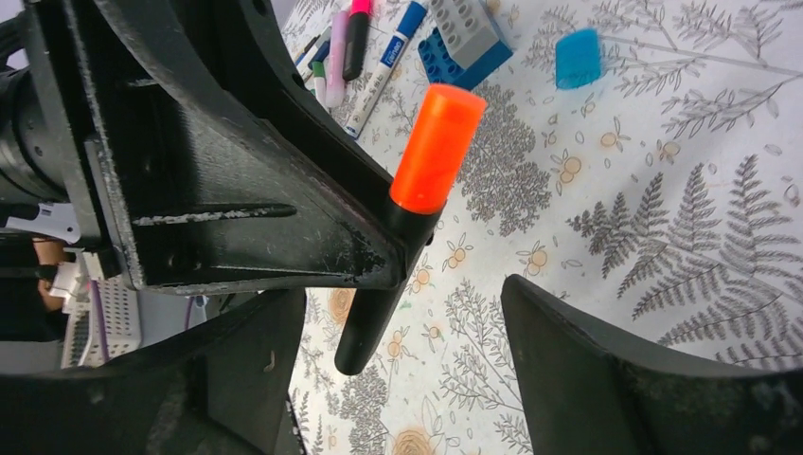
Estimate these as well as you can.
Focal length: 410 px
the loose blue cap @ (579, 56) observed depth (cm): 25
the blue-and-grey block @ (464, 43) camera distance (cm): 28
